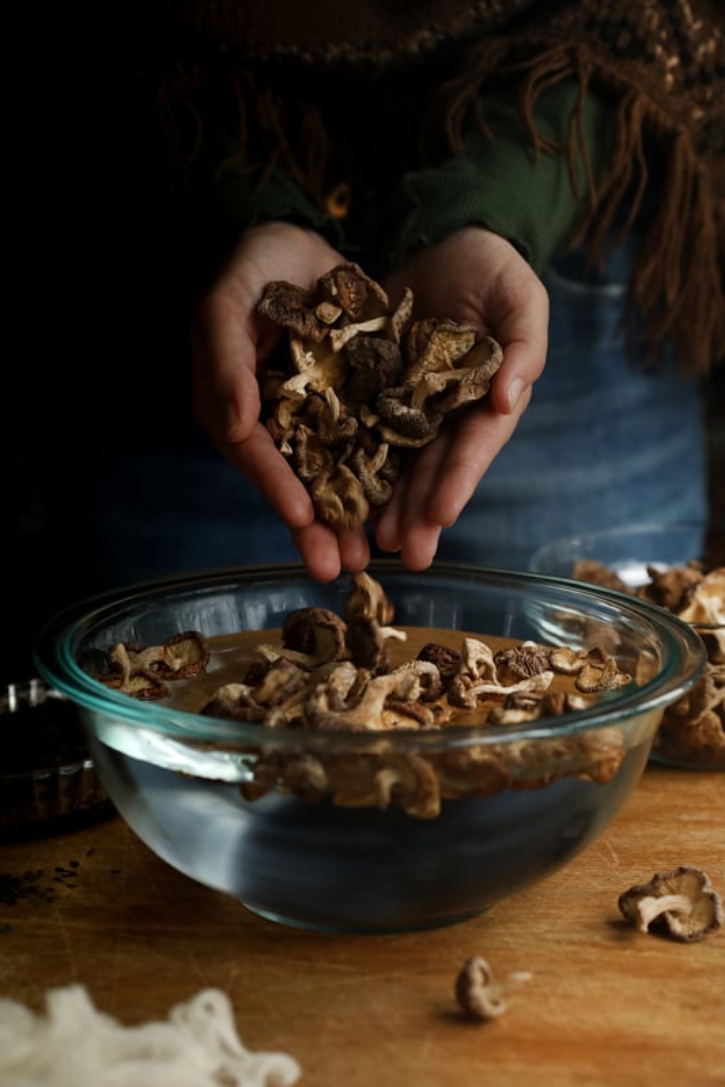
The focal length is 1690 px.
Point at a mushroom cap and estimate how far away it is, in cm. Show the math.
Pixel: (675, 904)
Opposite edges: (619, 899), (721, 908)
Span in the image = √((721 − 619)² + (908 − 899)²) = 102 px
True span ≈ 4.0 cm
Depth = focal length × true span / span in the image = 1690 × 4.0 / 102 = 66.3 cm
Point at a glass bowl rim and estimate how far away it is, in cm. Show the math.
Pixel: (283, 738)
Opposite edges: (38, 667), (702, 667)
Span in the image = 702 − 38 = 664 px
True span ≈ 24.6 cm
Depth = focal length × true span / span in the image = 1690 × 24.6 / 664 = 62.6 cm
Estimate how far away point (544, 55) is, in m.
0.947
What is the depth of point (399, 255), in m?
0.902
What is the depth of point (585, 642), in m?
0.742
